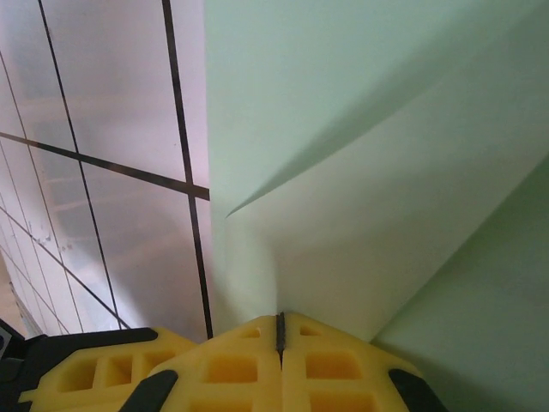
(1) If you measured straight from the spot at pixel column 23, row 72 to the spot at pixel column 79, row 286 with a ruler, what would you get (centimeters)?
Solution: 15.0cm.
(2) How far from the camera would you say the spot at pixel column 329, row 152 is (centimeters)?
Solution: 7.0cm.
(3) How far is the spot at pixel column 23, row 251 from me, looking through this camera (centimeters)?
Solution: 39.9cm.
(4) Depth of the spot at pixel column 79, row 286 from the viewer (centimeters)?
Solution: 25.5cm.
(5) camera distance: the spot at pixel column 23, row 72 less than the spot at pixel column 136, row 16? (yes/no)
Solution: No.
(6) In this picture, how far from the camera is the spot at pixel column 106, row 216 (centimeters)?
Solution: 17.0cm.
